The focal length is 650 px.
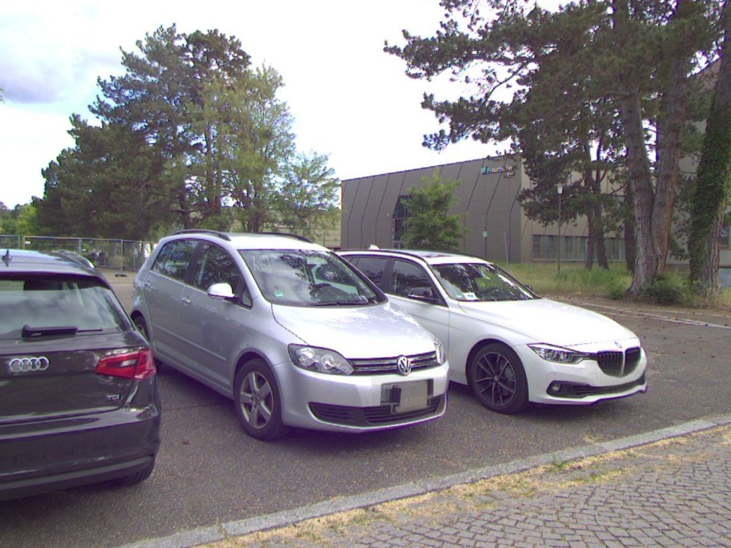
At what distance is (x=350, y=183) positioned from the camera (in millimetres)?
78030

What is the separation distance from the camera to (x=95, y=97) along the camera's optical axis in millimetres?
47028

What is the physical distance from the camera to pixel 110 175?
43.3 m

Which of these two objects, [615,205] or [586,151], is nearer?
[615,205]

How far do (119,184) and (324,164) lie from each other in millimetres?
14407

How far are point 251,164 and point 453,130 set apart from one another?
1229 inches

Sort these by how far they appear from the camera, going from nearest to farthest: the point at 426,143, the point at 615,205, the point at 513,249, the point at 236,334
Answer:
the point at 236,334
the point at 426,143
the point at 615,205
the point at 513,249

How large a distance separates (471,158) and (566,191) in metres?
20.2

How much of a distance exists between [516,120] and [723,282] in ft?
28.1

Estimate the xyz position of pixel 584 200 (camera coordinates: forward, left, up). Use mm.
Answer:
(42062, -13398, 4423)

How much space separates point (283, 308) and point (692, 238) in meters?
17.4

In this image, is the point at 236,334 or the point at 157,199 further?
the point at 157,199

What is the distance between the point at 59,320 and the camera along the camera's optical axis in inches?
131

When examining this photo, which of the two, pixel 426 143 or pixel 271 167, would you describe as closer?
pixel 426 143

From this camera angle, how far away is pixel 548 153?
1712 inches

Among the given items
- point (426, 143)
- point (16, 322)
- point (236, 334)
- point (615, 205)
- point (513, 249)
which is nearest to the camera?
point (16, 322)

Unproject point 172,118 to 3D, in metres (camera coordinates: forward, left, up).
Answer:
(46.77, 14.42, 11.13)

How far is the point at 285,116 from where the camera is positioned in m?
44.5

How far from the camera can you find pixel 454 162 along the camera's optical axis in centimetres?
6423

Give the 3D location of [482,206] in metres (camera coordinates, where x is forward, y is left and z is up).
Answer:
(61.76, -10.63, 5.98)

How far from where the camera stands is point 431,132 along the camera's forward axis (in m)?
20.6

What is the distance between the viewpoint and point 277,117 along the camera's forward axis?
45114 millimetres

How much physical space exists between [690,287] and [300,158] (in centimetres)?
2836
